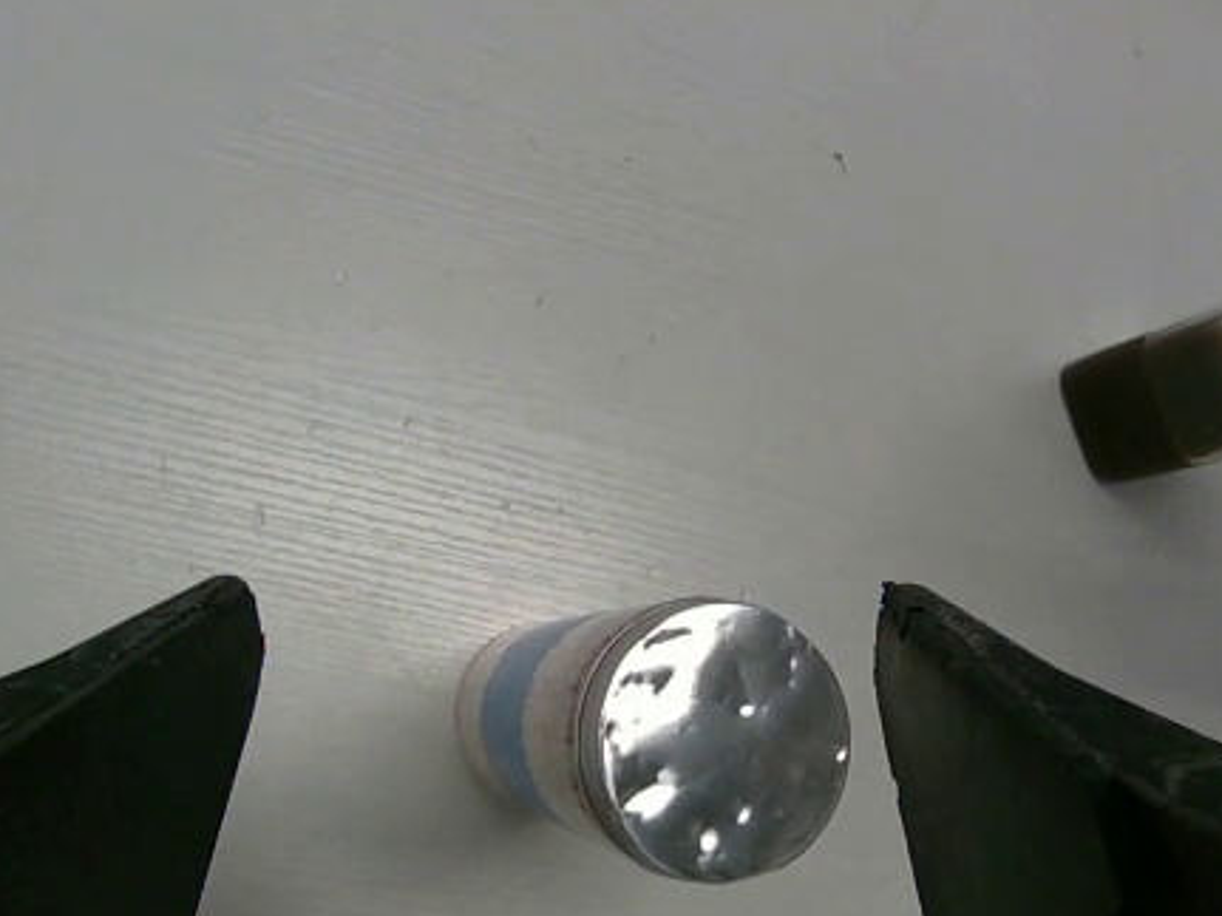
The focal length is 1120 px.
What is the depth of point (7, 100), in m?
0.345
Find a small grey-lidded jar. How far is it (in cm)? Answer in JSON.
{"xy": [676, 730], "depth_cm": 22.1}
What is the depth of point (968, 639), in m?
0.117
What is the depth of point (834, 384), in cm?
41.9
